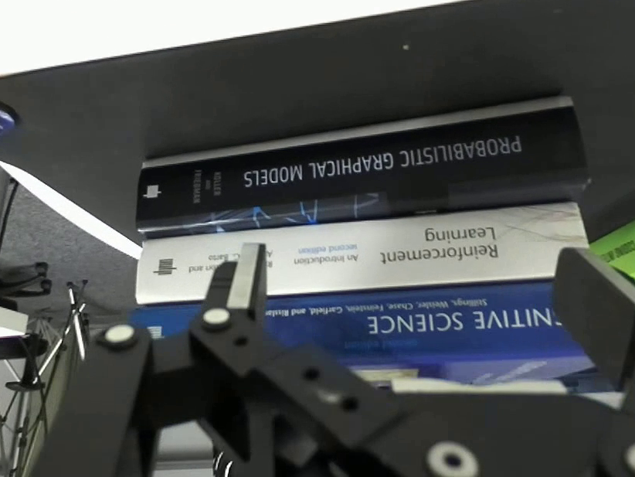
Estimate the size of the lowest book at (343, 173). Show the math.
Real span ≈ 23.7 cm
Edges: (138, 198), (582, 146)
Span in pixels = √((582 − 138)² + (198 − 146)²) = 447 px
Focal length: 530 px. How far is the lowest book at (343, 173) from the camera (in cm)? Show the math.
Distance = focal length × real span / span in pixels = 530 × 23.7 / 447 = 28.1 cm
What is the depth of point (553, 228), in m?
0.27
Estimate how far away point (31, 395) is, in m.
3.35
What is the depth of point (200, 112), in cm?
27.4
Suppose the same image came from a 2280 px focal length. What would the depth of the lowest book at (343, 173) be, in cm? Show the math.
Distance = focal length × real span / span in pixels = 2280 × 23.7 / 447 = 120.9 cm
